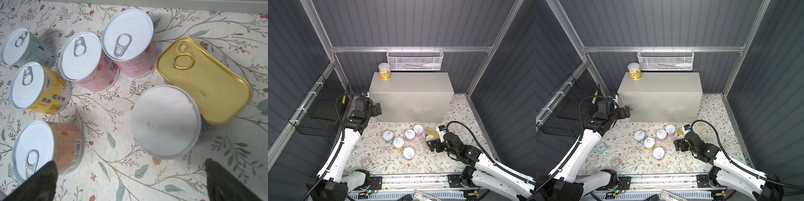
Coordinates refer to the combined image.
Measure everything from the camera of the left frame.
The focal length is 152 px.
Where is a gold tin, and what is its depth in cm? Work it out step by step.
Pixel: (204, 80)
Opposite edges: (171, 44), (238, 113)
Span in the image = sqrt((238 - 171)**2 + (113 - 44)**2) = 96 px
Actual span ~ 10.1 cm
Distance from the camera = focal length * actual span / span in the image = 152 * 10.1 / 96 = 16.0 cm
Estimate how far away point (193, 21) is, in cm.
24.4
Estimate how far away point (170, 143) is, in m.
0.14
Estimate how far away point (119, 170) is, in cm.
21.7
